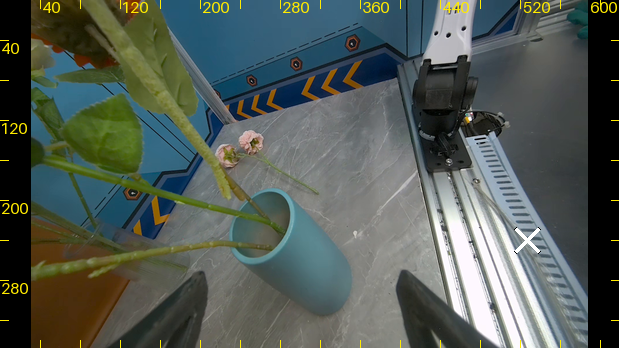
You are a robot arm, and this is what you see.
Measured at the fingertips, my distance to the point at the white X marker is 0.356 m.
